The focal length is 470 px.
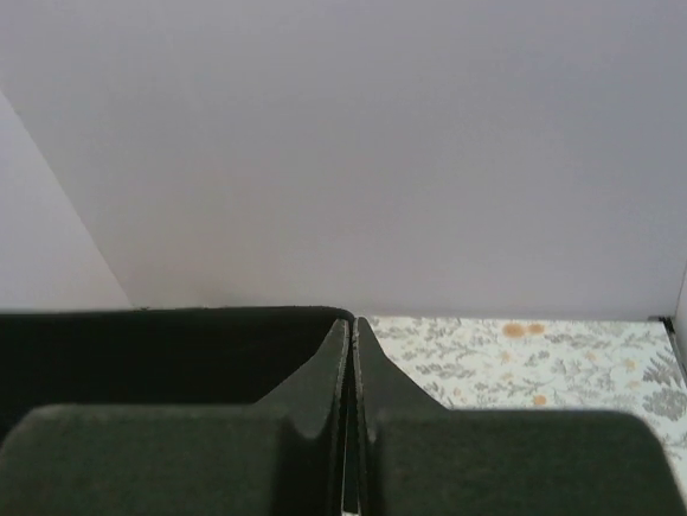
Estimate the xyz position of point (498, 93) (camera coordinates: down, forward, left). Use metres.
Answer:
(-0.242, 0.681, -0.228)

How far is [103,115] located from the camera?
0.901 metres

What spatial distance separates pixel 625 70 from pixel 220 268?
0.836 metres

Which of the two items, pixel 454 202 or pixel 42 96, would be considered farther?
pixel 42 96

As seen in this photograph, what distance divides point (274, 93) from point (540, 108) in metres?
0.423

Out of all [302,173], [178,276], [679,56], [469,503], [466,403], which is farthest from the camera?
[178,276]

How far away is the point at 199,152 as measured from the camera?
2.932 feet

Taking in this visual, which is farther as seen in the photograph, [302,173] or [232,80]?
[302,173]

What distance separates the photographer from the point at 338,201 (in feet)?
2.842

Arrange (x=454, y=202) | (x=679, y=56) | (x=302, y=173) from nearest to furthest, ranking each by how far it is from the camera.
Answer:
(x=679, y=56) → (x=454, y=202) → (x=302, y=173)

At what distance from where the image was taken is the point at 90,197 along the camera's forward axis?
40.32 inches

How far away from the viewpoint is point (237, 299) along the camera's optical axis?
1.098m

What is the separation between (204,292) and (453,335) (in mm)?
593

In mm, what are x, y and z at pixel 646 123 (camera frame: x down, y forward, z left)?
(-190, 645, -428)

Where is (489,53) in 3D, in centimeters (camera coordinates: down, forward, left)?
(-28.9, 65.6, -20.7)

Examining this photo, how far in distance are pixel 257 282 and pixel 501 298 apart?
0.523 meters

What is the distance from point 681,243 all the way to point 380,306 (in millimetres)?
542

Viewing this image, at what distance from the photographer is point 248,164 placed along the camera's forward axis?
0.879 metres

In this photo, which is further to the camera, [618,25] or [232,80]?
[232,80]

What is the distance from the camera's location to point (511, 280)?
0.849 meters

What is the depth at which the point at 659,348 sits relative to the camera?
2.452ft

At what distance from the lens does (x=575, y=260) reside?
0.791 meters

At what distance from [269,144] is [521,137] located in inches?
16.84
